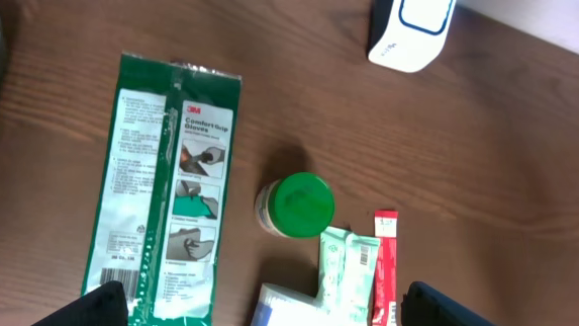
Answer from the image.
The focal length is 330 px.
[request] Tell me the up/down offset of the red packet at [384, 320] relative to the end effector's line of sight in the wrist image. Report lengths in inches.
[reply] Down 10.7 in
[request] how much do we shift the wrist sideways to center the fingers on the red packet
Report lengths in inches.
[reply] Right 6.1 in
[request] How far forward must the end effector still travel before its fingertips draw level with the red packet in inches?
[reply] About 9.0 in
